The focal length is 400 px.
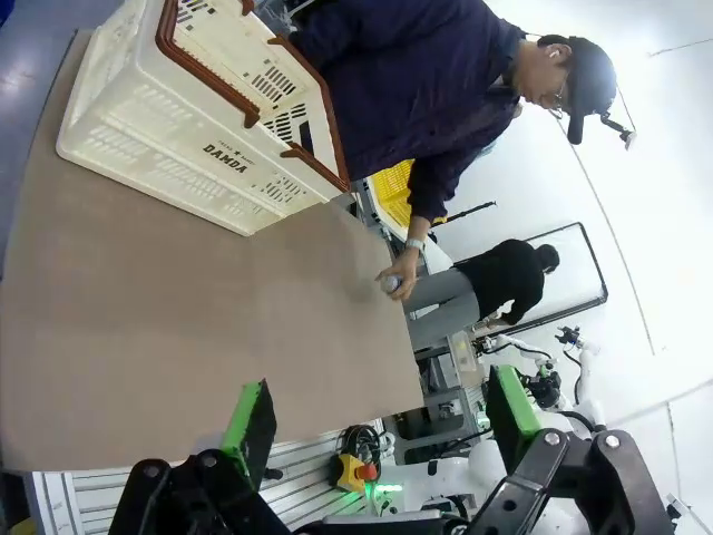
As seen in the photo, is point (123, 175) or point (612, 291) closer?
point (123, 175)

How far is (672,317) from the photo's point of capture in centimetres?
338.7

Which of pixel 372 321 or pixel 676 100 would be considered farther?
pixel 676 100

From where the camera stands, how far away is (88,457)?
12.11 inches

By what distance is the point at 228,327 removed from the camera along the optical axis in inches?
22.73

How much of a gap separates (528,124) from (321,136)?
474.4cm

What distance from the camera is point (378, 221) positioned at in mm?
1577

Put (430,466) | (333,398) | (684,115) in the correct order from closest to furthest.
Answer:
(333,398) → (430,466) → (684,115)

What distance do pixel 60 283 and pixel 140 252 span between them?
13.1 cm

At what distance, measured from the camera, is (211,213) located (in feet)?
1.922

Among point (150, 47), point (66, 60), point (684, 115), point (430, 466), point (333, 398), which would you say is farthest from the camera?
point (684, 115)

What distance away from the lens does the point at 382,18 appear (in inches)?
30.32

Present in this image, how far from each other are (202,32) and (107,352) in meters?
0.482

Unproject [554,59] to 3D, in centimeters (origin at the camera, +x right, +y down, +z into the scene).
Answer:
(49.0, -53.9, 83.0)

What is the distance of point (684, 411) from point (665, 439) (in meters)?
0.360

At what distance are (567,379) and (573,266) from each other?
1.243 m

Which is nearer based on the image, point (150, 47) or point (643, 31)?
point (150, 47)

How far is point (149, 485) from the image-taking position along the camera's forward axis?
8.7 centimetres

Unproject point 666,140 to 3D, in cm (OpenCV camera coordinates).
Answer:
(367.8, -159.3, 362.5)

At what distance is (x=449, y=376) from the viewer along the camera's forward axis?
416.9cm

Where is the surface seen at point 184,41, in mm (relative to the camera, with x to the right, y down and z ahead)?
(-276, -368, 522)

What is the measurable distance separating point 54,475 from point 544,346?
4.448m

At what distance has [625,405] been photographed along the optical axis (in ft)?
11.355
